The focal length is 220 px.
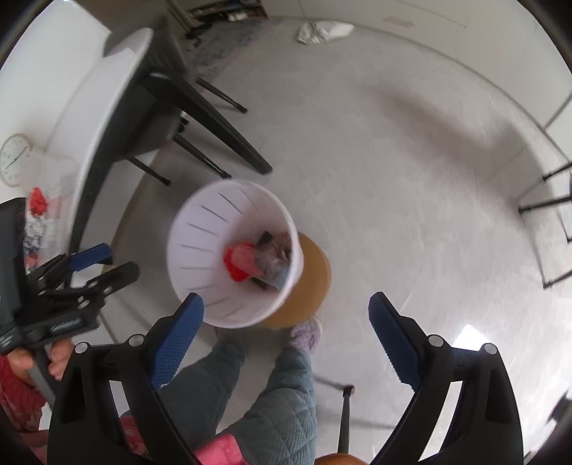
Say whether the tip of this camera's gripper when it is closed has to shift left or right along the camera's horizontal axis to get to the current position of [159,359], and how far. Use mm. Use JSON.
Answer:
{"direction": "left", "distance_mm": 52}

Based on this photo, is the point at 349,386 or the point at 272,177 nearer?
the point at 349,386

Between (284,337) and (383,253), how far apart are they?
509 millimetres

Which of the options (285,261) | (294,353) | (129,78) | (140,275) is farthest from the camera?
(140,275)

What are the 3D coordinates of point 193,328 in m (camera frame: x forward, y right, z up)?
(0.103, -0.050, -0.050)

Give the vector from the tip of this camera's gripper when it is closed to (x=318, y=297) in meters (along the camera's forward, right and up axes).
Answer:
(0.451, 0.086, -0.133)

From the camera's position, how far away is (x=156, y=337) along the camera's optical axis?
7.6 cm

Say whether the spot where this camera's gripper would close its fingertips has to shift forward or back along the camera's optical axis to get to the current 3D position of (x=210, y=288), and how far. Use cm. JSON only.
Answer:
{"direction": "forward", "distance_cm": 31.0}

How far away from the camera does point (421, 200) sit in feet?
2.475

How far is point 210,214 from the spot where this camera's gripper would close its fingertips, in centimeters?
35.8

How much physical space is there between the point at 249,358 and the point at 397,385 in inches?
25.29

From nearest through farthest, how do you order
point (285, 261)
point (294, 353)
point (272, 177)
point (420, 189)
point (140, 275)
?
point (285, 261), point (294, 353), point (420, 189), point (272, 177), point (140, 275)

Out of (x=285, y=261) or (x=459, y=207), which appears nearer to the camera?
(x=285, y=261)

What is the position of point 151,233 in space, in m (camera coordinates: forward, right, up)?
(1.101, -0.777, 0.012)

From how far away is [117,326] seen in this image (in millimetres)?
1106

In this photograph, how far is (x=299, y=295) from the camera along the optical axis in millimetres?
578

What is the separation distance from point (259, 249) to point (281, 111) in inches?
31.95

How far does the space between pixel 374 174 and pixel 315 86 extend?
0.606m

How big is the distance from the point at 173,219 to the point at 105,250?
3.158 ft

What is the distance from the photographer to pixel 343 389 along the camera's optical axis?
0.718 metres

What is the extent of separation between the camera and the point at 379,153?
83.0 centimetres

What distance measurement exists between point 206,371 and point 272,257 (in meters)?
0.407

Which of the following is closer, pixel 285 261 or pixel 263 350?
pixel 285 261

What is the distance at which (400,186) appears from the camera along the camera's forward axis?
788mm

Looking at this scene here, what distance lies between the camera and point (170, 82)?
0.368m

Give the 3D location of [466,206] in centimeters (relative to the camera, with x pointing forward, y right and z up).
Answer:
(69.2, 75.6, 12.3)

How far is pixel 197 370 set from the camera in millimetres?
512
